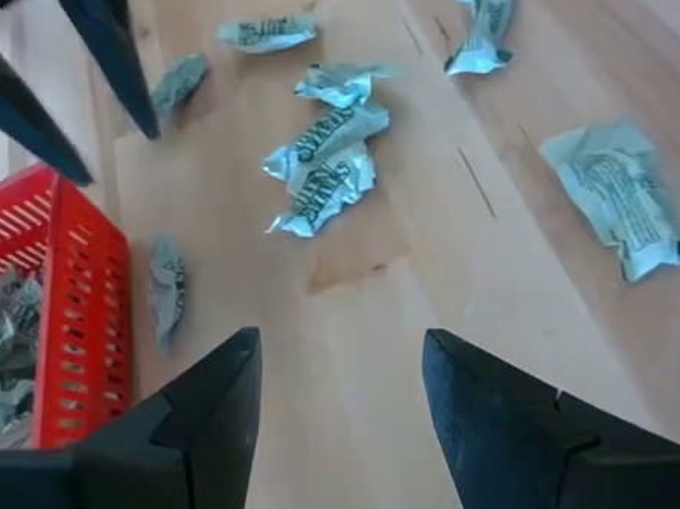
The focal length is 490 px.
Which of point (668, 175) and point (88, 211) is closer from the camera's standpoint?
point (668, 175)

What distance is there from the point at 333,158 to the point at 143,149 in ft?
0.402

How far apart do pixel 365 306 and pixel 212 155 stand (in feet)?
0.383

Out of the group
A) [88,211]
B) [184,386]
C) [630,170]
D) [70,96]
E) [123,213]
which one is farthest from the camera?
[70,96]

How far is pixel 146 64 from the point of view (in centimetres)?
29.3

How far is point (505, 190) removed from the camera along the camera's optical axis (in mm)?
187

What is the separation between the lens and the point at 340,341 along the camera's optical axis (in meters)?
0.187

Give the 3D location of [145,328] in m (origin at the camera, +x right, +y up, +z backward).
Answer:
(-0.090, -0.034, -0.220)

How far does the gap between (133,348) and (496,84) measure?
0.632 feet

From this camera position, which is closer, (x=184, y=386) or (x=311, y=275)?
(x=184, y=386)

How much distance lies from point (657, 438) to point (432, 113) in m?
0.167

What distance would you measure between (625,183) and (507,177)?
0.125 ft

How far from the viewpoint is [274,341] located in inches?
7.74

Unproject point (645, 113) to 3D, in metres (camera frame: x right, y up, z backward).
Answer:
(0.105, 0.049, -0.180)

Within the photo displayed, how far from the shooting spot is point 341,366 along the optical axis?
0.183 m

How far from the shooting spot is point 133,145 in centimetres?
27.1

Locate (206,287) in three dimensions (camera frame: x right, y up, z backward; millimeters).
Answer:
(-61, -15, -218)

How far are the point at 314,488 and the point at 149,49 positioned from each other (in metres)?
0.268

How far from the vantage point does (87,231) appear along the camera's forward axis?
0.203 metres

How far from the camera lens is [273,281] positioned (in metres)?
0.207

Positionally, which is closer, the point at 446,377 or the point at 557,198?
the point at 446,377

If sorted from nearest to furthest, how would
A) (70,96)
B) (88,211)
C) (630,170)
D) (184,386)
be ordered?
(184,386)
(630,170)
(88,211)
(70,96)

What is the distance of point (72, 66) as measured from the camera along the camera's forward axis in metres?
0.323
